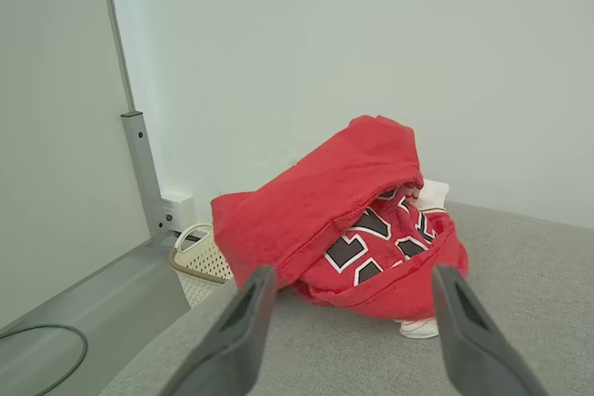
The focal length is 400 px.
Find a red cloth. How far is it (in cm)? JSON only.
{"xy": [281, 224], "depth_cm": 27.9}
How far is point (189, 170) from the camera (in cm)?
93.1
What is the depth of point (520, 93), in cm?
58.6
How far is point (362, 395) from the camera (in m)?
0.249
